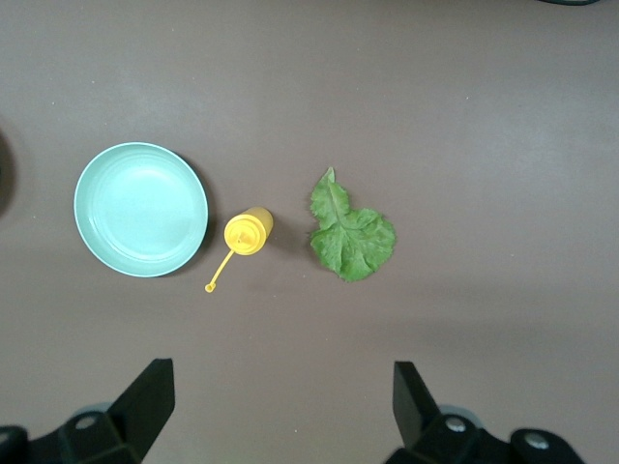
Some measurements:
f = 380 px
Facing the lens head-on, would the mint-green plate at (140,207) be off to your left or right?
=> Right
In a Ken Burns effect going from the leaf to the yellow squeeze bottle at (248,229), does the view drift right or left?
=> Left
Which side of the yellow squeeze bottle at (248,229), left or right in the camera view, faces away from the leaf?
=> Left
